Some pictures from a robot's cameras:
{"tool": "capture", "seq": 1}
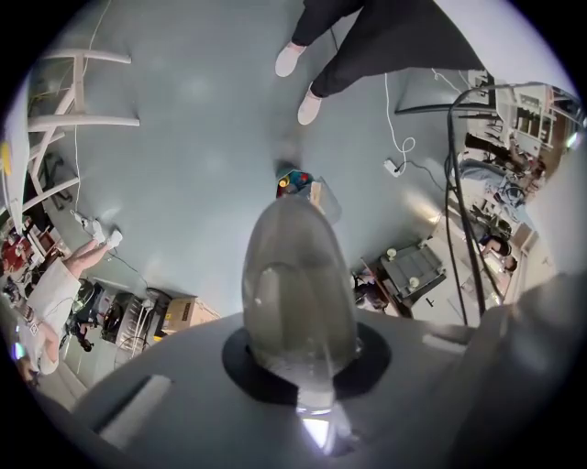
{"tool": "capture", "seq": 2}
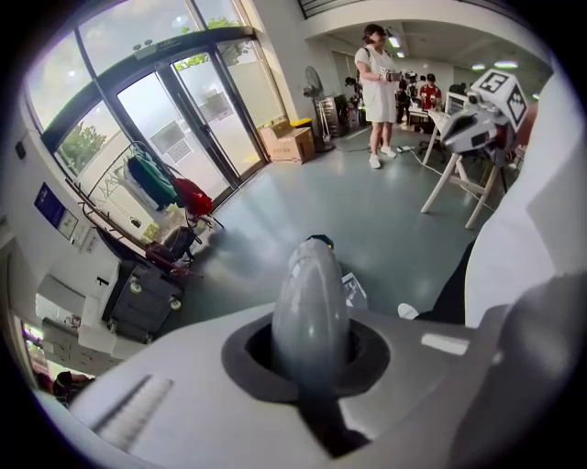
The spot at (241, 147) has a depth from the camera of 2050 mm.
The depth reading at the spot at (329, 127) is 2351 mm.
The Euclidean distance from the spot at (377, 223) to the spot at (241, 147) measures 2324 mm.
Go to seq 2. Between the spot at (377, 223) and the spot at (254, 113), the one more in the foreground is the spot at (377, 223).
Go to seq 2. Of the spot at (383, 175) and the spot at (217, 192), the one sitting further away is the spot at (217, 192).
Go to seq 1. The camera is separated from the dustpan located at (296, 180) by 767 mm.
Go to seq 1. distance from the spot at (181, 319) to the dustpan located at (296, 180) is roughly 1914 mm
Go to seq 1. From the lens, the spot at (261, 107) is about 596 mm away.
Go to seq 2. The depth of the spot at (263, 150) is 2320 mm.
